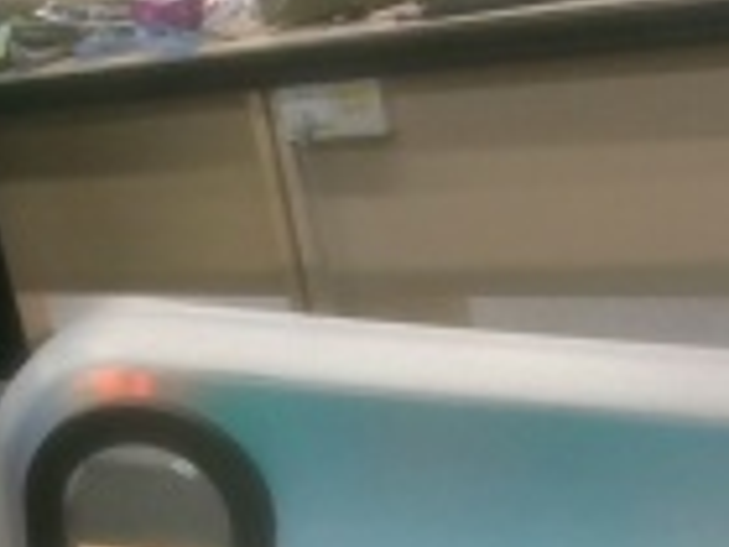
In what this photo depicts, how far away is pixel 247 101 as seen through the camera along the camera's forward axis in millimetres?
1777

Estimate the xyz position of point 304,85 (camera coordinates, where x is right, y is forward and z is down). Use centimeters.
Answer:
(-9.0, 172.1, -27.7)

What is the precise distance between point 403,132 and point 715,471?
1.641 meters

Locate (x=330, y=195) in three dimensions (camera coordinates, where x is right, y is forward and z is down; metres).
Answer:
(-0.054, 1.794, -0.119)

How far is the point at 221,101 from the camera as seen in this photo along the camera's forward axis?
5.887 ft

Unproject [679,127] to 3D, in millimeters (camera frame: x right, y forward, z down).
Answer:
(421, 1547, -193)

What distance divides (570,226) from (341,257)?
14.98 inches

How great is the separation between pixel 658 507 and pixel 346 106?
1.660 meters

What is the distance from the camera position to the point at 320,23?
5.734ft

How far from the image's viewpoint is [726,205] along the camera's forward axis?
1.562 meters

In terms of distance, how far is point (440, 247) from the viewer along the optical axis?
5.757 feet

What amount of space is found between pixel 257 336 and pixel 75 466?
16mm

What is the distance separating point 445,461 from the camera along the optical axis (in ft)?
0.251

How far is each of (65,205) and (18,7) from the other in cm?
38.2

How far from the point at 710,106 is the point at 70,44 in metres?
1.081

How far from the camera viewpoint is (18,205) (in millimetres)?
2051

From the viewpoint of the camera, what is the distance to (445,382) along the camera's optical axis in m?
0.076

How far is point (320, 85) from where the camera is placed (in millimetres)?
1711
